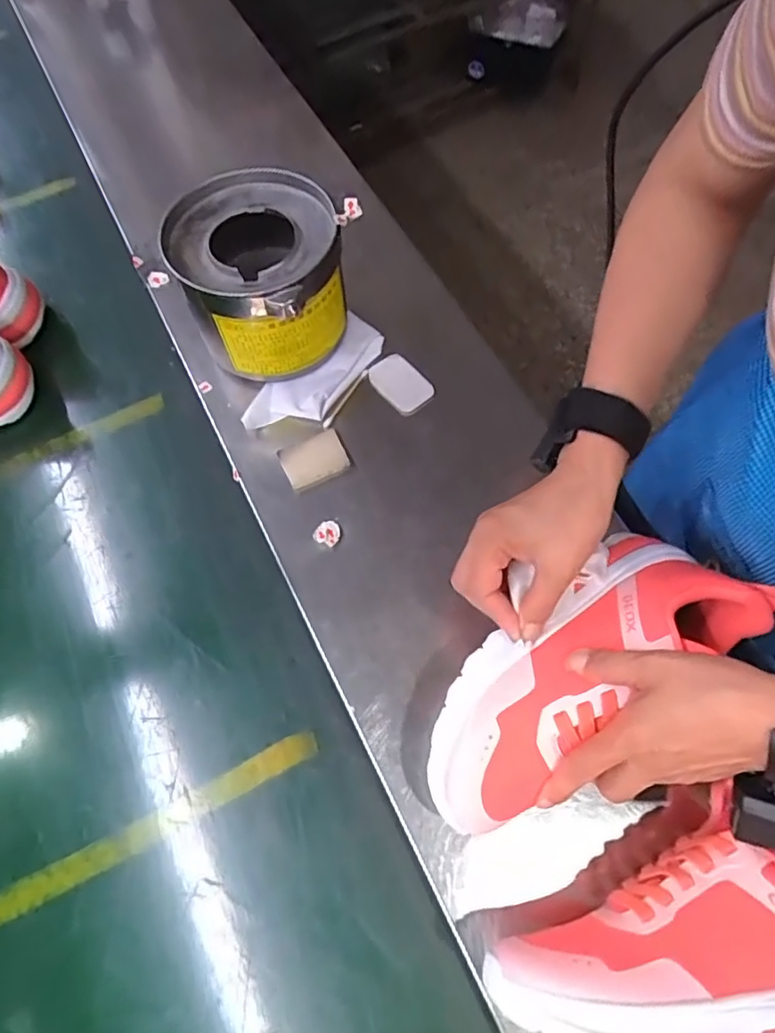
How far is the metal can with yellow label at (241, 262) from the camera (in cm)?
51.4
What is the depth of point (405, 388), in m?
0.53
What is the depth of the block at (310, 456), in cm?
50.6
